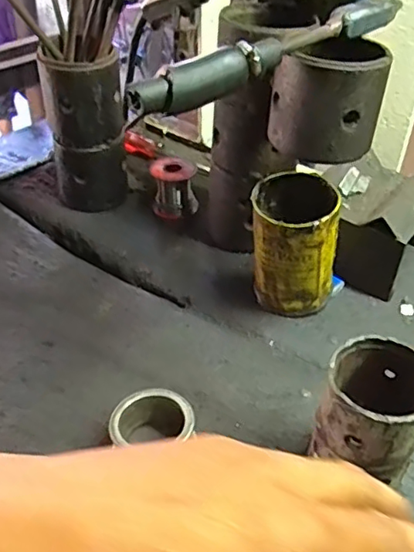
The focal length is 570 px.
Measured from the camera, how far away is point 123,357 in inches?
20.10

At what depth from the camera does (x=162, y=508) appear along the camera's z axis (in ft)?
0.565

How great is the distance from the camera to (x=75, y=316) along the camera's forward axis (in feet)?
1.810

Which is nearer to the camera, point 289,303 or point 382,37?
point 289,303

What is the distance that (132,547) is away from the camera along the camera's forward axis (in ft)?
0.529

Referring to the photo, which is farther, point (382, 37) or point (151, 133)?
point (151, 133)

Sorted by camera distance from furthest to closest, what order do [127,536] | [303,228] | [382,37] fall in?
[382,37], [303,228], [127,536]

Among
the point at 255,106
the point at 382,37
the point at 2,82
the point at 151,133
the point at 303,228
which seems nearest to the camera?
the point at 303,228

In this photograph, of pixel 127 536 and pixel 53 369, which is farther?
pixel 53 369

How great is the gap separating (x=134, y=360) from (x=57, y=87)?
0.286 metres

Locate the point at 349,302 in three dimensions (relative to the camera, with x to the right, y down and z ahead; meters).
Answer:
(0.141, 0.026, 0.562)

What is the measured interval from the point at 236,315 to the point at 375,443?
231 mm

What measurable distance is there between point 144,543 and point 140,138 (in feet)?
2.138

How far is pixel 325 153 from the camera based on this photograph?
45.9cm

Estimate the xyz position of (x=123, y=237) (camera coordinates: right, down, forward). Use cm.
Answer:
(-9.4, -4.3, 64.5)

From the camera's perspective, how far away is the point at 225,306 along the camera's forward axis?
0.562 metres

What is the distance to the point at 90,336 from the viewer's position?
0.532m

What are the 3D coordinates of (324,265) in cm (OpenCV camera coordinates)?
(10.3, -1.0, 50.3)

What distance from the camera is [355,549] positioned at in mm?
183

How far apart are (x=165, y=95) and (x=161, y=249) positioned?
280mm

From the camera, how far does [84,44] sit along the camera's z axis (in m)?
0.598

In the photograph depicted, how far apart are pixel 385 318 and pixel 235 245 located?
0.176 meters

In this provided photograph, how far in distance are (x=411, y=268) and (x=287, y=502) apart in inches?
18.94
